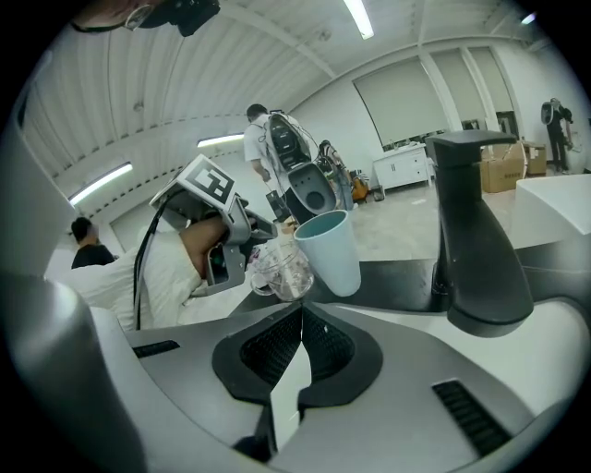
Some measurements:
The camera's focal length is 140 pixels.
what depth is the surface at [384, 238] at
1467 millimeters
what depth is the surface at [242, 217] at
163 millimeters
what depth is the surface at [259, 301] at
295 millimeters
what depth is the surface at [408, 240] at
1238 millimeters
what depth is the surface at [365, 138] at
2533 millimeters
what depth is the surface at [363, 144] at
2622 millimeters
